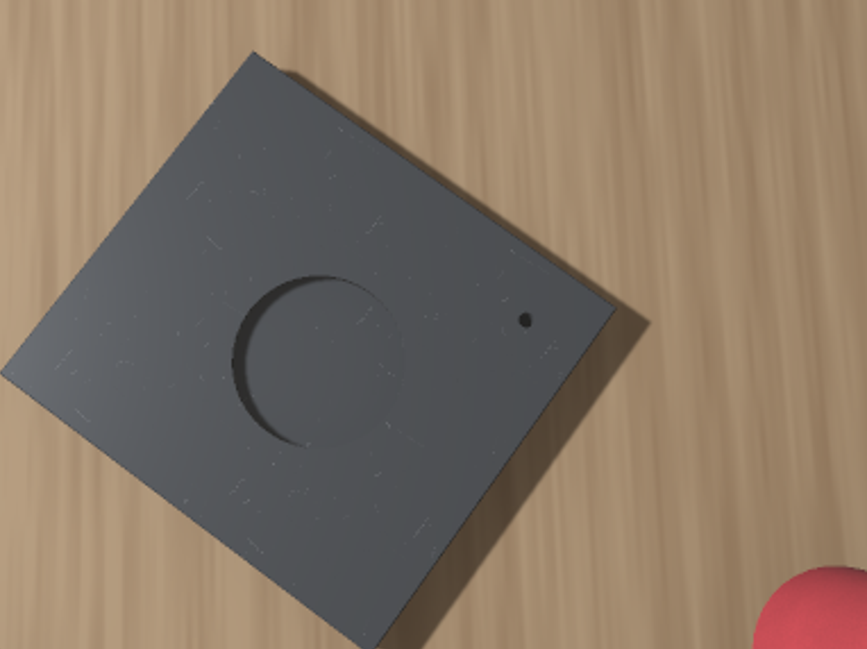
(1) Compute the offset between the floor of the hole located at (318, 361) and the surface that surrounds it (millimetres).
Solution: 3
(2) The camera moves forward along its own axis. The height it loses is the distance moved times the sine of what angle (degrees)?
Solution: 81
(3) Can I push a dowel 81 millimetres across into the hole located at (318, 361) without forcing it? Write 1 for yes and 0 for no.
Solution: 0
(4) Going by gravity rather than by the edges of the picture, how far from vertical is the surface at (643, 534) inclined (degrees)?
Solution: 90
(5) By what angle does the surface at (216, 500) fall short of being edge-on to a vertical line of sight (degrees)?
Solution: 90
